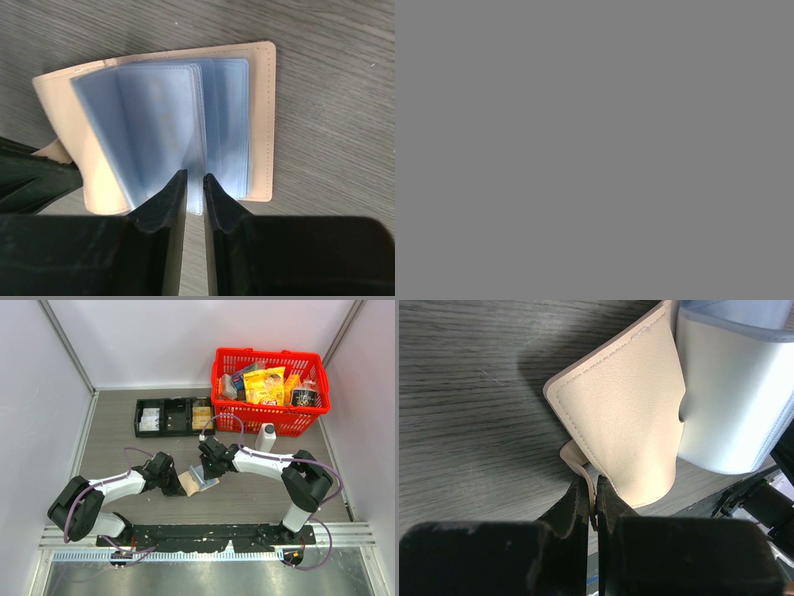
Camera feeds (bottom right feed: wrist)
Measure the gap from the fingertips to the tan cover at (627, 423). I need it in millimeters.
50
